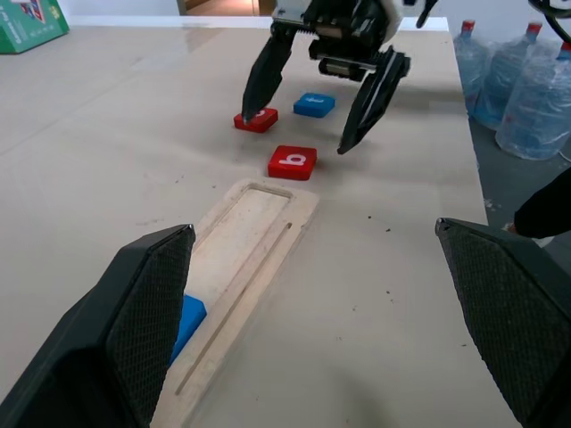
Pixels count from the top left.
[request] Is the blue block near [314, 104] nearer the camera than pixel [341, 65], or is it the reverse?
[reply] pixel [341, 65]
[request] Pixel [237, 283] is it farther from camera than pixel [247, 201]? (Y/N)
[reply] N
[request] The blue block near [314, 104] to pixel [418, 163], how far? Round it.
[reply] 11 centimeters
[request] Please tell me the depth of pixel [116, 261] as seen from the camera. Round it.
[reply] 7 centimeters
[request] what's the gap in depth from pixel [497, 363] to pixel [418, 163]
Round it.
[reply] 18 centimeters
